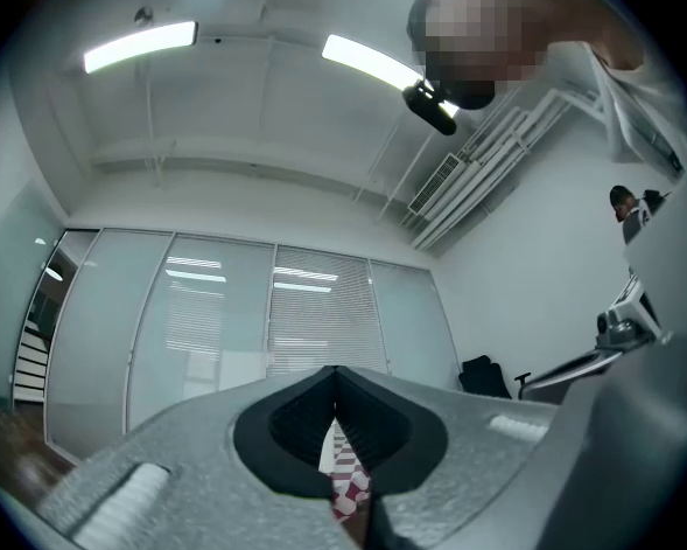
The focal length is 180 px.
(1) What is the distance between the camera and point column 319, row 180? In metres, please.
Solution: Approx. 2.49m
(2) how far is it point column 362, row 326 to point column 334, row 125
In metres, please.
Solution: Approx. 2.34m
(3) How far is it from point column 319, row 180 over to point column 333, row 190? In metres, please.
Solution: Approx. 0.29m
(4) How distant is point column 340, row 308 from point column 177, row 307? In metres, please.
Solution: Approx. 1.44m
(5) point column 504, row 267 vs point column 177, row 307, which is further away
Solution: Point column 504, row 267
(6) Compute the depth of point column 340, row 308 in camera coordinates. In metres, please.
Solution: Approx. 1.68m
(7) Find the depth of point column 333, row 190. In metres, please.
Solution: Approx. 2.67m
